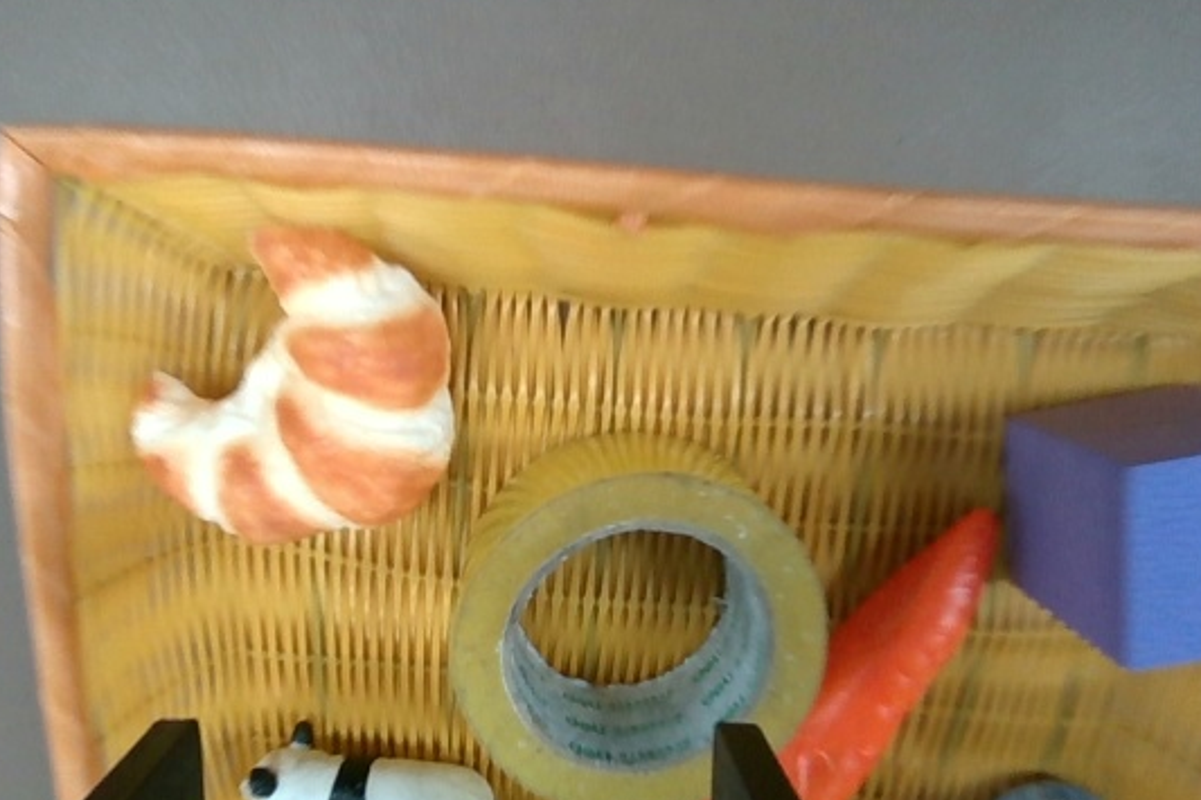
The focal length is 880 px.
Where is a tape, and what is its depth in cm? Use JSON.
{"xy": [623, 749], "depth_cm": 28.1}
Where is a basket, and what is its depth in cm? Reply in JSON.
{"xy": [843, 339], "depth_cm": 28.2}
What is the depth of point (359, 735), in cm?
32.2
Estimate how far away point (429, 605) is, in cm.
31.0
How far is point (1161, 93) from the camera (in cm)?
26.4
